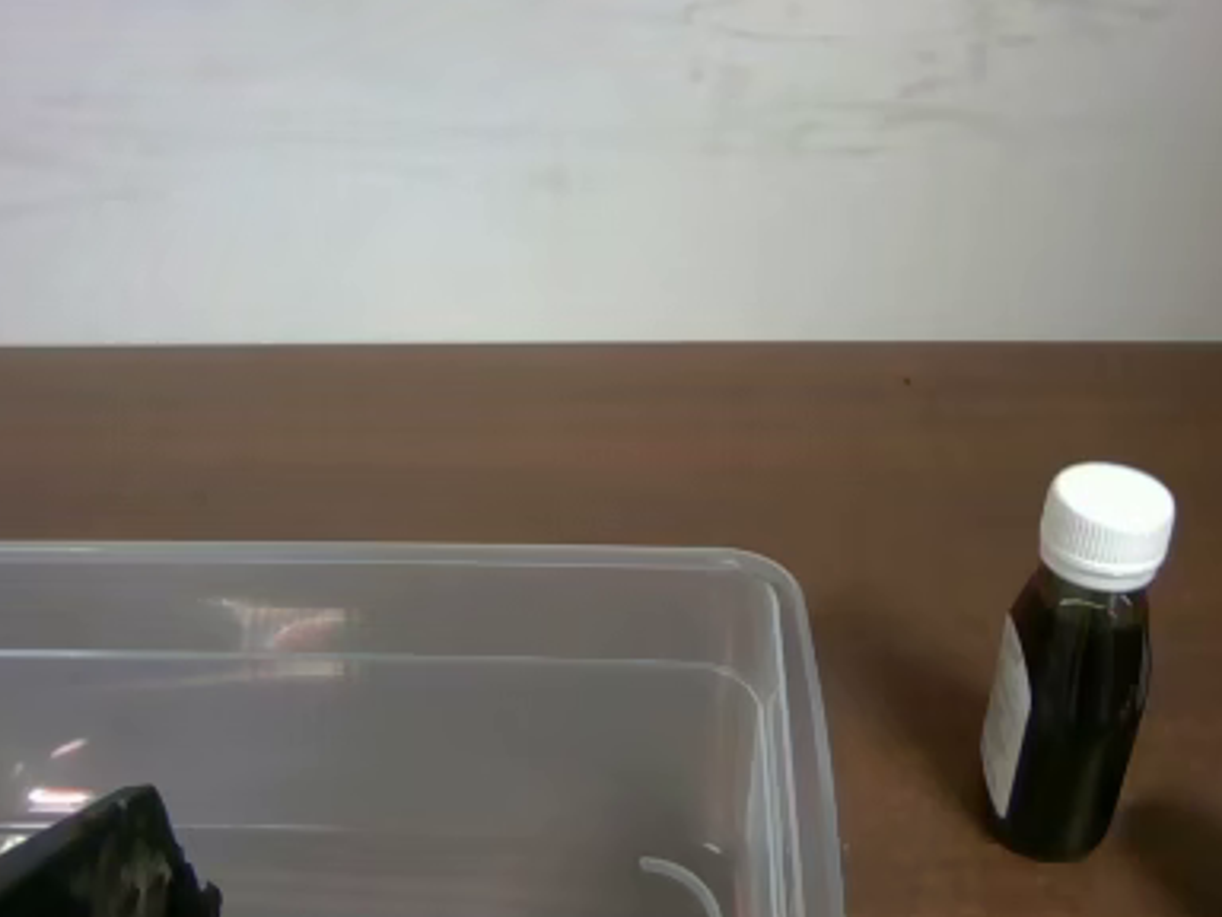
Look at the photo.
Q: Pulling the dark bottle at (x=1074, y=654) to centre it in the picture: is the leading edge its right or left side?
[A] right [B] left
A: [B]
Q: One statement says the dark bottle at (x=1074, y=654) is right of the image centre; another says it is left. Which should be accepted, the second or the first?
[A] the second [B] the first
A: [B]
